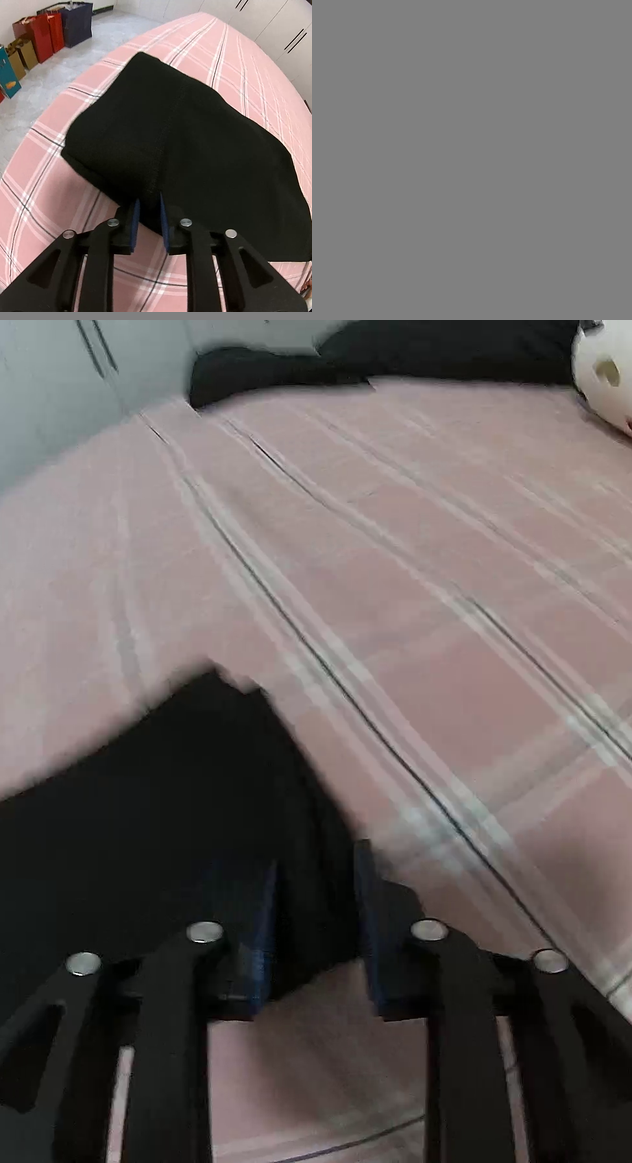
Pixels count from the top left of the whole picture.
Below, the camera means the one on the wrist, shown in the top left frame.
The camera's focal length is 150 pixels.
<question>pixel <183, 34> or the pink plaid bed at <41, 204> nearer to camera</question>
<answer>pink plaid bed at <41, 204></answer>
<question>Camera-to-pixel <85, 151> range in centimetres? Number only.</question>
<answer>13</answer>
<question>What is the depth value of pixel <46, 222> in centimetres? Number only.</question>
<answer>11</answer>
<question>From where this photo was taken, how far away is pixel <103, 226> in centimetres? Number only.</question>
<answer>7</answer>
<question>How much distance separates the camera from pixel <133, 138> in centimetres? Number only.</question>
<answer>14</answer>
<question>What's the distance to pixel <175, 112> from the camera position in centimetres? Number only.</question>
<answer>16</answer>
<question>the depth at pixel <120, 162> in centimetres? Number only.</question>
<answer>14</answer>
